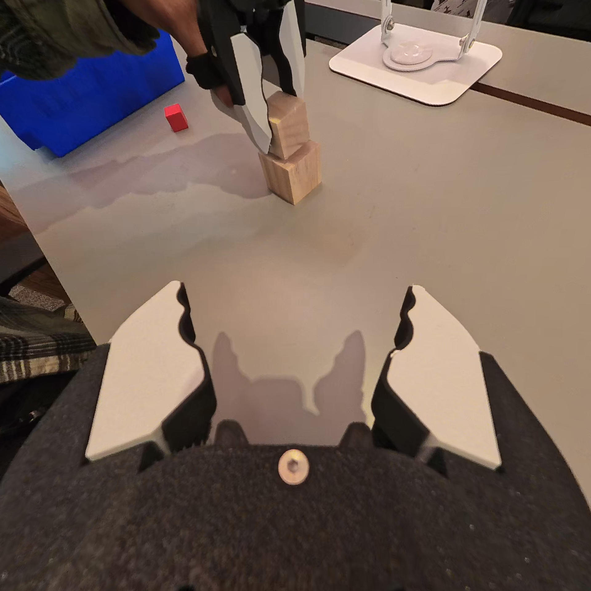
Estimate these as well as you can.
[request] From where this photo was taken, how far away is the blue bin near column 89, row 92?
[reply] 0.389 meters
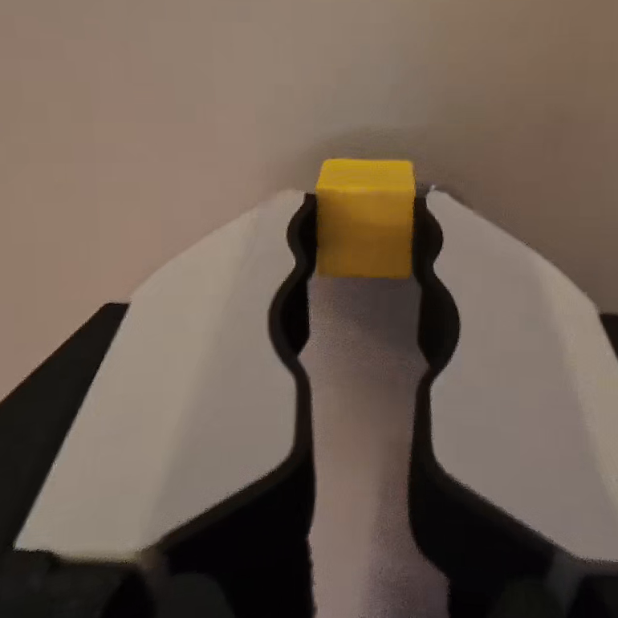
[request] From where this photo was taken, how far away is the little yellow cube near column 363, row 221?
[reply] 0.128 meters
